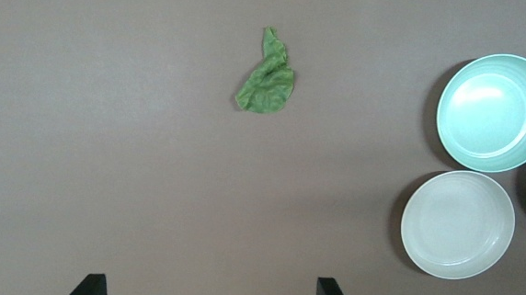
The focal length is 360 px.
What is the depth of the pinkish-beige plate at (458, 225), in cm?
66.3
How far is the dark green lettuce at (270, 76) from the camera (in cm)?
60.7
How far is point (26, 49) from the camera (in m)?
0.62
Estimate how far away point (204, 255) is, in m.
0.66
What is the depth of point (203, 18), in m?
0.61
